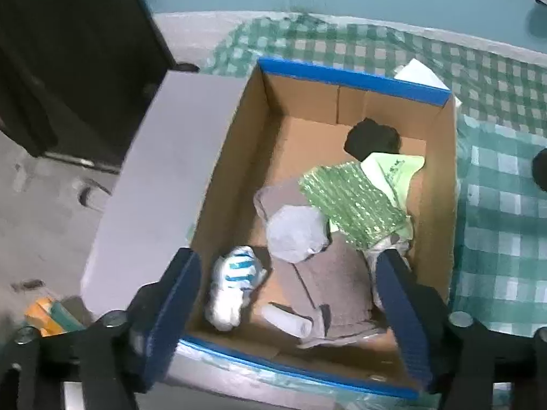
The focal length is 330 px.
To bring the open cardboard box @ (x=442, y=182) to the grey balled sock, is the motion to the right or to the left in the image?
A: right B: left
B: left
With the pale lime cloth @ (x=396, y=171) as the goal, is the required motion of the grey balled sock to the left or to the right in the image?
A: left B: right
B: right
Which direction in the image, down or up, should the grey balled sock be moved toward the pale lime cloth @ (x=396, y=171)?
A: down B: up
B: up
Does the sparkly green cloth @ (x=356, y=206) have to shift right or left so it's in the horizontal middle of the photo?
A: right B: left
B: left
